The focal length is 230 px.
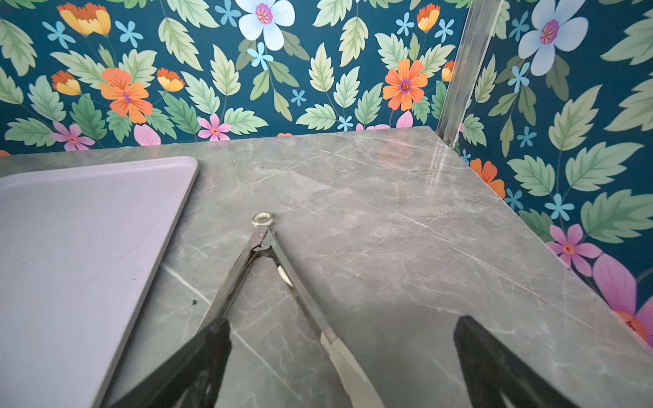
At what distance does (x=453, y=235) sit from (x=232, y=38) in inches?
16.62

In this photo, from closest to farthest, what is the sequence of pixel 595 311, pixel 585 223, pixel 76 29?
1. pixel 595 311
2. pixel 585 223
3. pixel 76 29

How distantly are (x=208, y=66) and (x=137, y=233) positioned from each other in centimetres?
27.1

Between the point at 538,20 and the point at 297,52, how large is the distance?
34.5 centimetres

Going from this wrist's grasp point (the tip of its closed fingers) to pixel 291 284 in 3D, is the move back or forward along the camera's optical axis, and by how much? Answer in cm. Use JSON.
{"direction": "forward", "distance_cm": 11.0}

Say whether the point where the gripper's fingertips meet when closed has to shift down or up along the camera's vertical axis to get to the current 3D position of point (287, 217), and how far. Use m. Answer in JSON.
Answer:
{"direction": "up", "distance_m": 0.027}

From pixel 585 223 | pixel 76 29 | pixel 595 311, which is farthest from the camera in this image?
pixel 76 29

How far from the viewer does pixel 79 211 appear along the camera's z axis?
0.280 m

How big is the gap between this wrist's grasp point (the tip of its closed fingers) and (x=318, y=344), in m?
0.104

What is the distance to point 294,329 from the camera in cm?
18.7

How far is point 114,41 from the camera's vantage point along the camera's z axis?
34.6 centimetres

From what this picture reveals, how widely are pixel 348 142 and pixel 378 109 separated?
4.06 inches

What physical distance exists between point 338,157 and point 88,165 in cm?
39.3

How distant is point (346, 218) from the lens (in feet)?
0.914

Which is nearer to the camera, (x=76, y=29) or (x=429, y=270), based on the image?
(x=429, y=270)

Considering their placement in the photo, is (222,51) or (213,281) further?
(222,51)

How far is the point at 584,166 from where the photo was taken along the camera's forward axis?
0.872 ft

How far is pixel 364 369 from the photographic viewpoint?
6.59 inches

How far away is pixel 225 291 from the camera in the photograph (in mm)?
198

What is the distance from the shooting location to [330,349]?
176 mm

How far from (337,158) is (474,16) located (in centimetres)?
31.2

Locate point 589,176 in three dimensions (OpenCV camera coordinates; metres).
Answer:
(0.284, -0.021, 0.262)

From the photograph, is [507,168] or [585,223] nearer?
[585,223]

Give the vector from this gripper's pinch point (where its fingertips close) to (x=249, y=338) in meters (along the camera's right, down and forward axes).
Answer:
(-0.072, 0.055, 0.087)

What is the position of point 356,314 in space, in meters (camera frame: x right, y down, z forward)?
(0.013, 0.095, 0.196)

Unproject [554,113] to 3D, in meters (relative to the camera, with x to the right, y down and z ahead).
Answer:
(0.273, -0.100, 0.294)

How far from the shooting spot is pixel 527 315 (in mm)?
196
